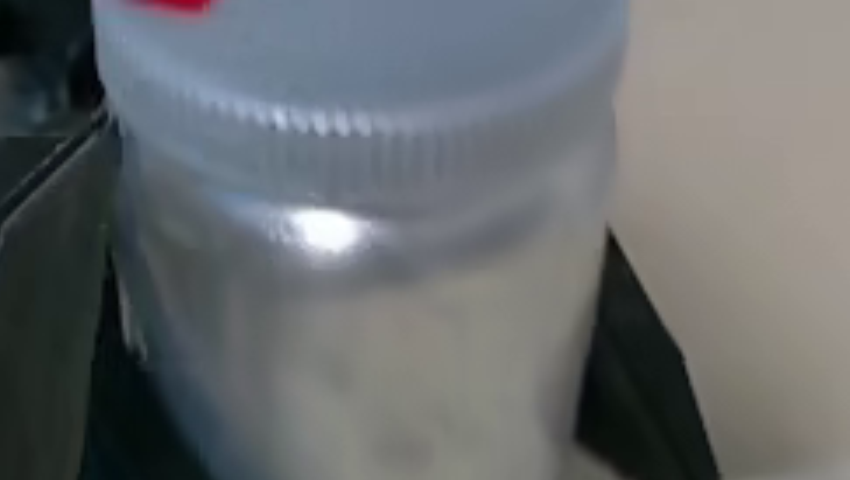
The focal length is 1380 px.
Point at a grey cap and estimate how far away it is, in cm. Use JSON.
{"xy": [369, 26], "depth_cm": 12.1}
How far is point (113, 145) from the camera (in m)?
0.125
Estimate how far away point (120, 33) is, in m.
0.121
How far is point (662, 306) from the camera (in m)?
0.273
